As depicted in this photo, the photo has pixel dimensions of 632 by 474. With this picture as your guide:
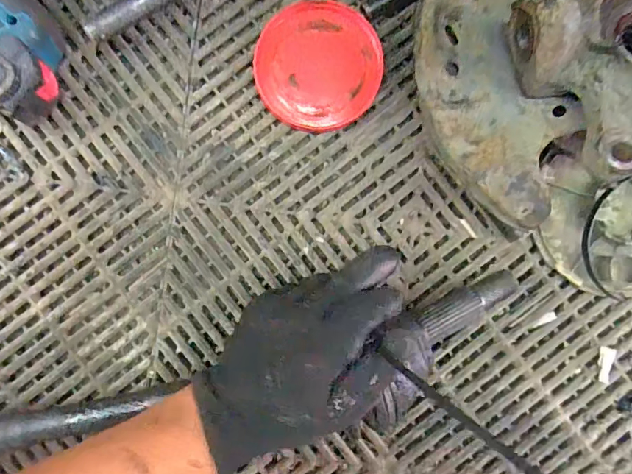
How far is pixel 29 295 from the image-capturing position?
0.365 m

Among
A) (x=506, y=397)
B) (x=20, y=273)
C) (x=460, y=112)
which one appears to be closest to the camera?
(x=460, y=112)

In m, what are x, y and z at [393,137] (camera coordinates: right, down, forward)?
(0.064, -0.084, 0.397)

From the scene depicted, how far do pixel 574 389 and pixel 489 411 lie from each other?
0.242 feet

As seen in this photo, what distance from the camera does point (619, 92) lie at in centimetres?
28.2

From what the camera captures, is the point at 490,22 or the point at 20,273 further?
the point at 20,273

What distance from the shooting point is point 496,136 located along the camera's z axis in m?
0.307

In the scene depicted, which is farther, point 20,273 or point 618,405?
point 618,405

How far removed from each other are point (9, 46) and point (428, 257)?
0.345 meters

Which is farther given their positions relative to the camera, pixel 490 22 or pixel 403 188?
pixel 403 188

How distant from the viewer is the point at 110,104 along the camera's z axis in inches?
14.61

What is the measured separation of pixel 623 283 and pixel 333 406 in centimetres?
27.4

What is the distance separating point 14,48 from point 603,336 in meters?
0.497

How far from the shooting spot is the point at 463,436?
399 mm

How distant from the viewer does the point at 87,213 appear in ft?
1.215

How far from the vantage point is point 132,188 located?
37.5cm

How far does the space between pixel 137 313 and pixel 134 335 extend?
18mm

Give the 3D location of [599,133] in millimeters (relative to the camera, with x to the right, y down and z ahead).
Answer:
(159, -59, 276)

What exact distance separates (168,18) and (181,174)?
129 millimetres

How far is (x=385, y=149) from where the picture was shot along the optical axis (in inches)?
15.59

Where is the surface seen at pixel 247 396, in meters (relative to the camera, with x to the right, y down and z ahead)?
(-0.040, 0.093, 0.271)

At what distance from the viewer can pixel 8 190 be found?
36.2 cm

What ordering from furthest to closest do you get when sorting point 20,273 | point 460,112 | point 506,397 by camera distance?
point 506,397, point 20,273, point 460,112
